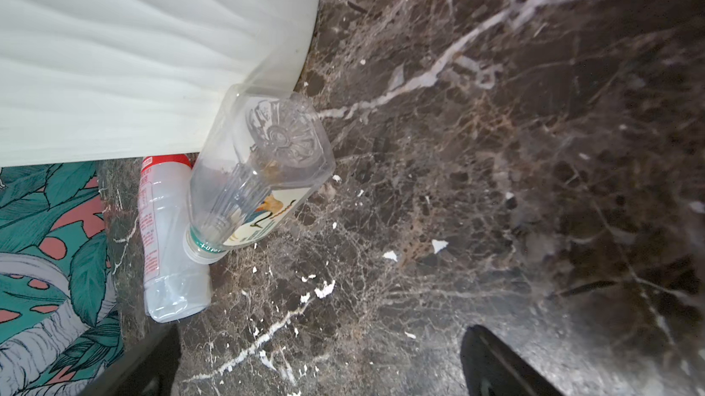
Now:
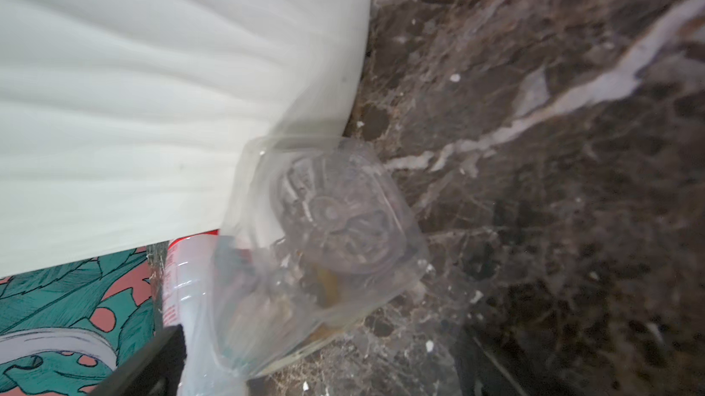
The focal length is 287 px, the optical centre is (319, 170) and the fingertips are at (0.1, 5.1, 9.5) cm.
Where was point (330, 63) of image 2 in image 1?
[287, 39]
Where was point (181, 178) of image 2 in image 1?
[183, 105]
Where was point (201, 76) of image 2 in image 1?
[203, 40]
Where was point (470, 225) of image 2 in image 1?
[361, 152]
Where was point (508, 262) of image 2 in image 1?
[377, 172]
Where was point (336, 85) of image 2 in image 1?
[291, 54]
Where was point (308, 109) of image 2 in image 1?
[270, 69]
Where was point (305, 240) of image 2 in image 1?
[264, 148]
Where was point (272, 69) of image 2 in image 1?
[247, 39]
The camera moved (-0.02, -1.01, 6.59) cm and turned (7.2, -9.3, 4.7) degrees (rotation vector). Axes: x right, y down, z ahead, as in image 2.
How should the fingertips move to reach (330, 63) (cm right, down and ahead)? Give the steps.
Same point in image 1: (287, 39)
Lens distortion: small, but non-square pixels can throw off triangulation
Estimated depth ≈ 12.0 cm
Right of the camera ≈ 0.5 cm
Down from the camera ≈ -4.2 cm
Offset = (right, down, depth) − fingertips = (0.5, -4.2, 12.0) − (0.1, 5.1, 9.5) = (0.4, -9.3, 2.5) cm
Would closing now pinch that exact spot? no
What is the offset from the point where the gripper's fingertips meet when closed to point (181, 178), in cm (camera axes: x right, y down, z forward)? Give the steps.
Same point in image 1: (183, 105)
Lens distortion: small
With the camera's turn undone = (183, 105) rotated by (-7.2, 9.3, -4.7) degrees = (235, 153)
Shift in x = 235 − 181 = 54 px
Pixels from centre = 235 − 319 = -84 px
Depth = (focal length × move right − pixels from centre × move ahead) ÷ shift = (287 × (-0.02) − (-84) × 6.59) ÷ 54 = (-5.74 − (-553.56)) ÷ 54 = 547.82 ÷ 54 = 10.1 cm
Right of the camera = (x − centre x) × depth ÷ focal length = (181 − 319) × 10.1 ÷ 287 = -4.9 cm
Down from the camera = (y − centre y) × depth ÷ focal length = (178 − 170) × 10.1 ÷ 287 = 0.3 cm
Offset = (right, down, depth) − fingertips = (-4.9, 0.3, 10.1) − (0.1, 5.1, 9.5) = (-5.0, -4.8, 0.6) cm
Would closing now pinch that exact spot? no
